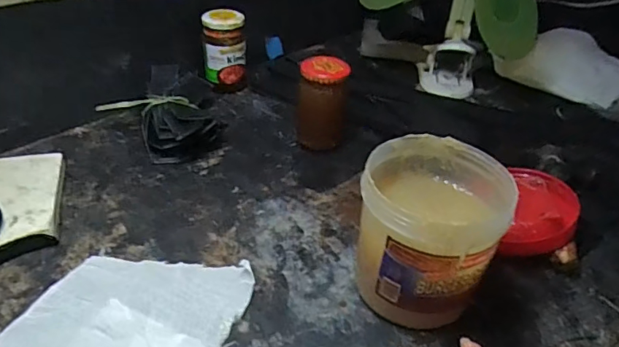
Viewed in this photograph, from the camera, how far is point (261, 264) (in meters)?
0.482

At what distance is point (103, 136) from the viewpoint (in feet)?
2.091

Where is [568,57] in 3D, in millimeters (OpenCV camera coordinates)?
(404, -182, 778)

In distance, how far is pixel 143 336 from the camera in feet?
1.065

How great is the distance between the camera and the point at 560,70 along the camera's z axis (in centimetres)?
76.9

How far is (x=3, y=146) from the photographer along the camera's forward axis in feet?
2.020

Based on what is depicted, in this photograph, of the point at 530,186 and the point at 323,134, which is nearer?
the point at 530,186

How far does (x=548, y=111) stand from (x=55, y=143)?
0.685 meters

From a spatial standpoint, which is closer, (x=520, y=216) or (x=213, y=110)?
(x=520, y=216)

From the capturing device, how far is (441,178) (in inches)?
18.18

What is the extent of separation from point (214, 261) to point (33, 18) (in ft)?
1.232

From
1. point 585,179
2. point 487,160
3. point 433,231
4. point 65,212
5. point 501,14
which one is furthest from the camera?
point 501,14

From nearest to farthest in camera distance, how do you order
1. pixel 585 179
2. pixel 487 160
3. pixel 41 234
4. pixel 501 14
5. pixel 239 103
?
pixel 487 160 → pixel 41 234 → pixel 585 179 → pixel 501 14 → pixel 239 103

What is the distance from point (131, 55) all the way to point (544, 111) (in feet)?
1.982

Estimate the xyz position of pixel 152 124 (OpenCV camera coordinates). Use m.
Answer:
(-0.193, -0.060, 0.611)

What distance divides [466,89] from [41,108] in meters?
0.606

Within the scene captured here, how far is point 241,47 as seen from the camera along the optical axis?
2.328ft

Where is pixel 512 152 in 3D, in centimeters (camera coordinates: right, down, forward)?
(24.9, -2.6, 61.2)

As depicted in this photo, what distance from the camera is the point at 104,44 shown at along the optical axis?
26.48 inches

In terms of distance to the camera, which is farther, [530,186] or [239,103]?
[239,103]

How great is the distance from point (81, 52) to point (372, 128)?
1.295 ft

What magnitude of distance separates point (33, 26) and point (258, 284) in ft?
1.370

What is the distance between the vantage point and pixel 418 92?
2.547 ft
